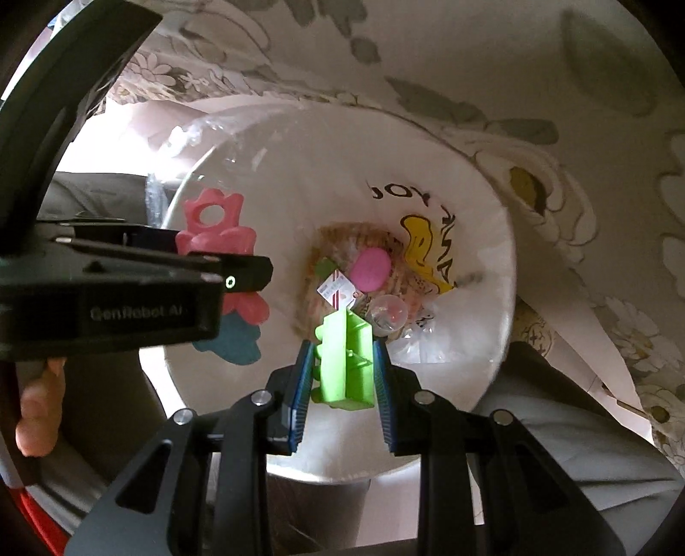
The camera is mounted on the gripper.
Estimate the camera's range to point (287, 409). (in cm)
I'd say 7.4 cm.
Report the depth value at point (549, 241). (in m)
Point (549, 241) sits about 0.108 m away.
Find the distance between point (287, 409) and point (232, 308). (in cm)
Roughly 7.6 cm.
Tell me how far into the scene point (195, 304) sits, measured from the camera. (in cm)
I'd estimate 6.4 cm.
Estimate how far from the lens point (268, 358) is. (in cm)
That's 25.4 cm.
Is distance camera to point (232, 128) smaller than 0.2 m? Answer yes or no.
Yes.
